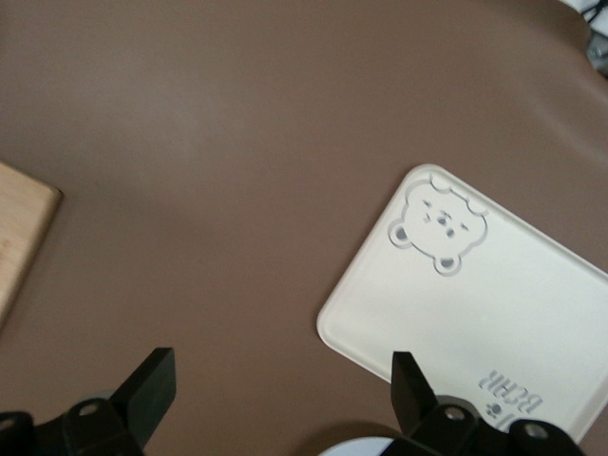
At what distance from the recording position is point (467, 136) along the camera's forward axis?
466 millimetres

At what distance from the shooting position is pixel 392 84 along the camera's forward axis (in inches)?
18.21

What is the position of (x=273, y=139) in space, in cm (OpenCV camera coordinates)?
(-4.3, -11.8, 46.8)

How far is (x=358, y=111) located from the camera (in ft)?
1.525

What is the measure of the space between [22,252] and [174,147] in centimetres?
23.5

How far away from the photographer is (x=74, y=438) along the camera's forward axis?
9.3 cm

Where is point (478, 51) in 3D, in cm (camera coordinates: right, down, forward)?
(21.5, -22.7, 45.9)

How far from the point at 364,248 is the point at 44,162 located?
16.78 inches

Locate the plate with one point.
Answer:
(367, 449)

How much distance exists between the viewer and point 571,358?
1.577 ft

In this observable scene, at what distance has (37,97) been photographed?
0.465 meters

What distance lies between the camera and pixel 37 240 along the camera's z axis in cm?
47.0

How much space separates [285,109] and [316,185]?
10.4 centimetres

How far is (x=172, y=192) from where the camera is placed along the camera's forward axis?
1.549ft

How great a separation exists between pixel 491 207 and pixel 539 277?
0.368ft
